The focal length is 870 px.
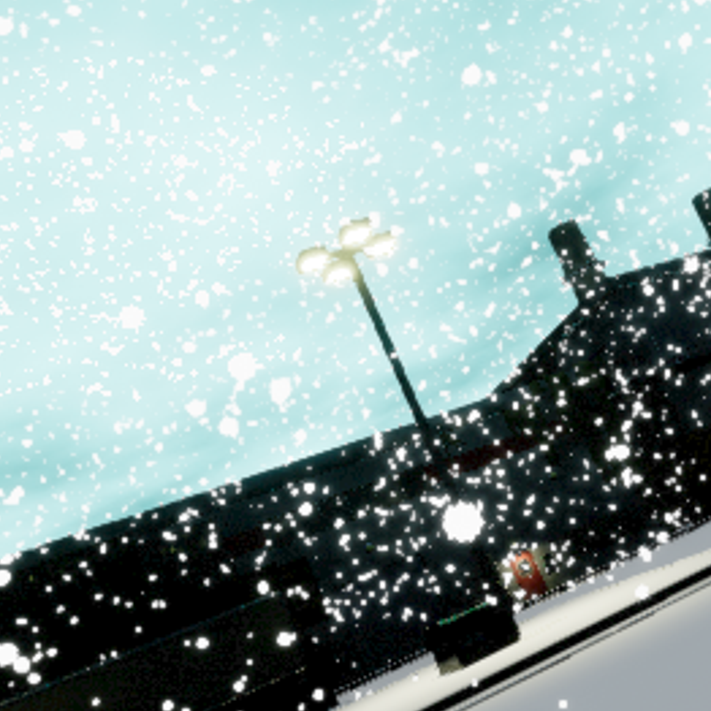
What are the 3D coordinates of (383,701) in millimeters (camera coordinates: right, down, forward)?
(651, 7464, 17990)

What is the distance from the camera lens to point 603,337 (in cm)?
5588

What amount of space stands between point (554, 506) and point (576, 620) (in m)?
30.8

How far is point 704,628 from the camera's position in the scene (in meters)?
9.74

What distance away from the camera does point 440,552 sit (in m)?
43.4

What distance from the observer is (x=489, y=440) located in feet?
153

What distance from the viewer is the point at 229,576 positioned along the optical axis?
32.4 m

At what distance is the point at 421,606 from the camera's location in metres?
42.3

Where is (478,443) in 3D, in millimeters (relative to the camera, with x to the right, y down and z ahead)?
(6867, 5018, 46496)

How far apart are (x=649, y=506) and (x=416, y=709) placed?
38.1 m

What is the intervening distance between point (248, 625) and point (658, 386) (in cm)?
3449

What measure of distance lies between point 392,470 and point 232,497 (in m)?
8.26

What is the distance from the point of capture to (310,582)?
1217 inches

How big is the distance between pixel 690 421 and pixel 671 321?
276 inches

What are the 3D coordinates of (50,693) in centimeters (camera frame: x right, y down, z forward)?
(-792, 904, 2327)

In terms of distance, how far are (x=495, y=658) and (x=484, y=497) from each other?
1171 inches

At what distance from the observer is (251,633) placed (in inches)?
908

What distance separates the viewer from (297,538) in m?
42.2
